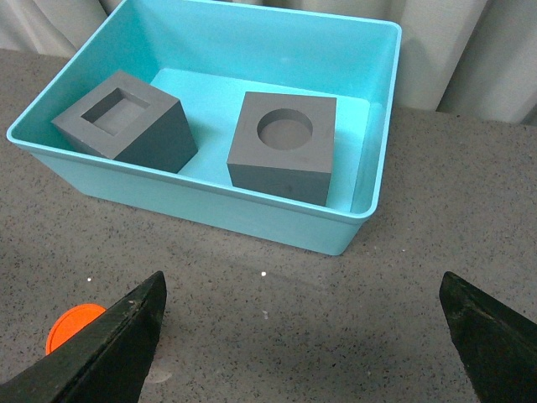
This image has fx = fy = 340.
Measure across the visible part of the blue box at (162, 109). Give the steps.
Actual span ~ 31.9 cm
Endpoints: (41, 93), (386, 141)
Span in the image = sqrt((386 - 41)**2 + (141 - 93)**2) = 348 px
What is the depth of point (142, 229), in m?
0.351
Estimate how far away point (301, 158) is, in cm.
28.6
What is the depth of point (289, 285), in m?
0.313
